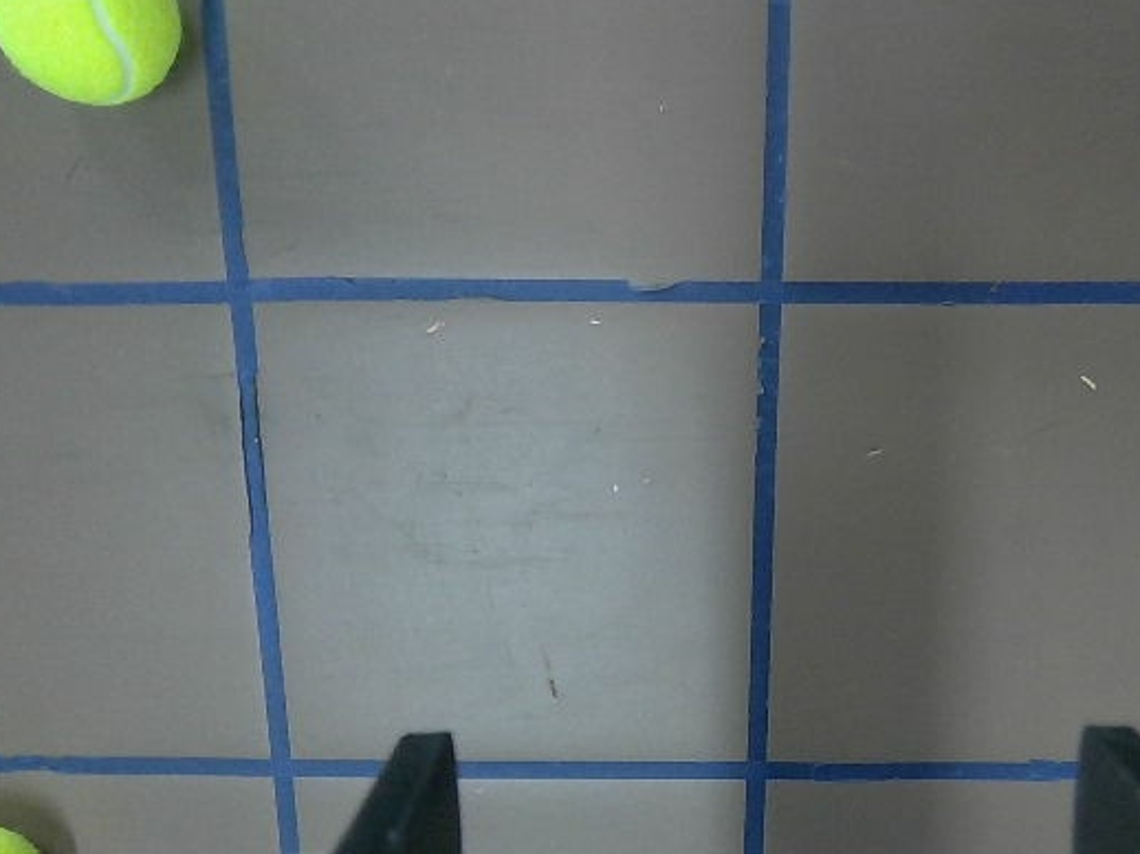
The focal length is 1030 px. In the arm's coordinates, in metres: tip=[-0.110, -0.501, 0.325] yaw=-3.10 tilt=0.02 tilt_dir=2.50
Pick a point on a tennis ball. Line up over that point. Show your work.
Tennis ball: at (93, 38)
Spot straight below the gripper: (719, 427)
Offset right in the image ~ -0.234 m
Offset up in the image ~ 0.162 m
Image right, in the arm's axes = (cos(yaw), sin(yaw)) = (cos(-3.10), sin(-3.10)) = (-0.999, -0.042)
Image up, in the arm's axes = (-sin(yaw), cos(yaw)) = (0.042, -0.999)
Move = offset right * image right + offset up * image up = -0.234 * (-0.999, -0.042) + 0.162 * (0.042, -0.999) = (0.241, -0.152) m
Goal = tip + move = (-0.110, -0.501) + (0.241, -0.152) = (0.131, -0.653) m
Distance to move = sqrt(0.241**2 + (-0.152)**2) = 0.285 m
Lined up to begin with (within 0.02 m)? 0.285 >= 0.02, so no
